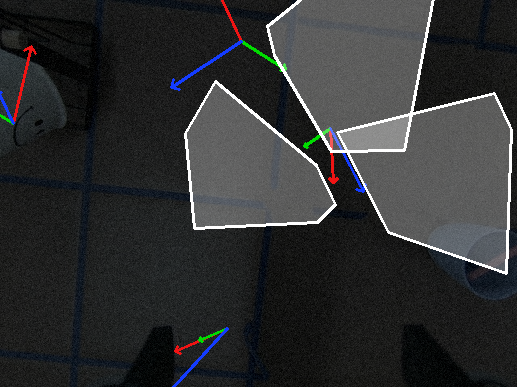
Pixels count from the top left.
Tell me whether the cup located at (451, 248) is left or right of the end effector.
right
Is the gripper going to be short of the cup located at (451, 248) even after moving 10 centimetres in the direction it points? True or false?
true
